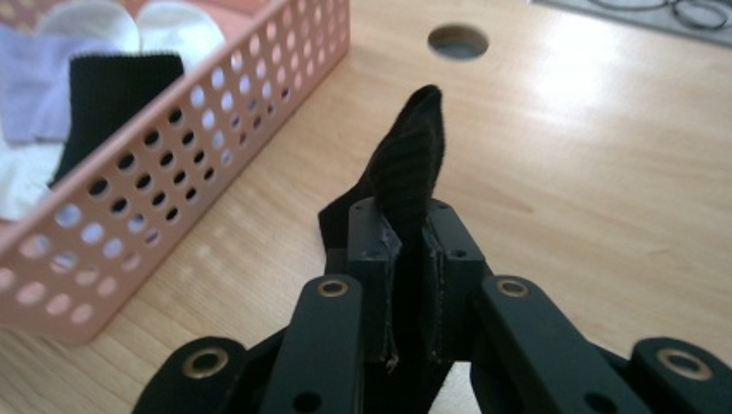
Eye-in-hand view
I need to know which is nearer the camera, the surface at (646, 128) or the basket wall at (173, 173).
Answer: The basket wall at (173, 173) sits closer.
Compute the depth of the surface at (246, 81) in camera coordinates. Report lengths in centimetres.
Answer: 21.1 centimetres.
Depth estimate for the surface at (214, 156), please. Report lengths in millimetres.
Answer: Roughly 211 millimetres from the viewpoint.
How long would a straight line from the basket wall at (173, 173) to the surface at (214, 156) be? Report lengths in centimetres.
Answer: It's about 2.8 centimetres.
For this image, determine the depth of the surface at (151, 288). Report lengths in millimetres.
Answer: About 203 millimetres from the camera.
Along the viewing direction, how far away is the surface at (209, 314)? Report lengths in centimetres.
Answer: The camera is 19.6 centimetres from the surface at (209, 314).
